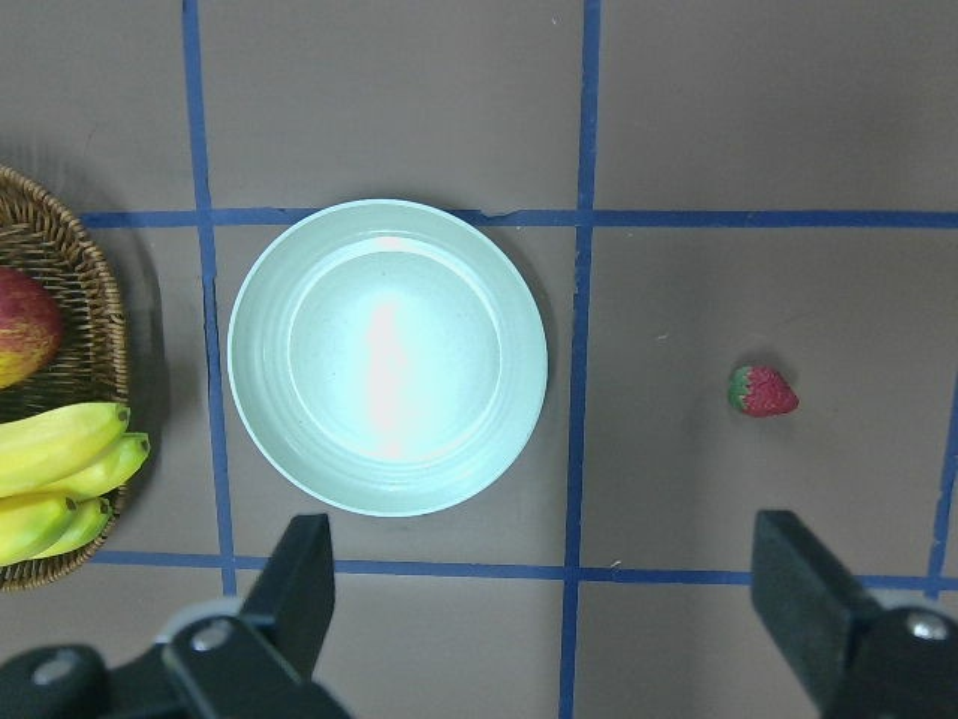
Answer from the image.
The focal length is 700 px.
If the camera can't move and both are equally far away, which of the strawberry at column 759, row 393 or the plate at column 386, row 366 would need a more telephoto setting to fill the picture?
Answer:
the strawberry
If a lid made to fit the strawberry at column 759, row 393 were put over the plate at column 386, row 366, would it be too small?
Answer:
yes
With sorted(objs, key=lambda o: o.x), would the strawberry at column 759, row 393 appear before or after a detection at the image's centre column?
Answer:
after
